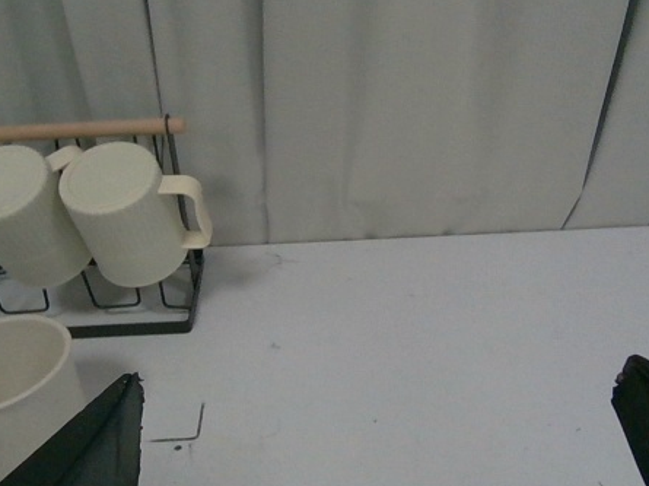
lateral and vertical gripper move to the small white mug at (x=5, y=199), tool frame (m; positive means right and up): [-0.23, -0.11]
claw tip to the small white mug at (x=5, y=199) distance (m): 0.39
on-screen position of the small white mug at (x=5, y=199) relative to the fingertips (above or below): above
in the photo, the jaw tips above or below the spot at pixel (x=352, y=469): above
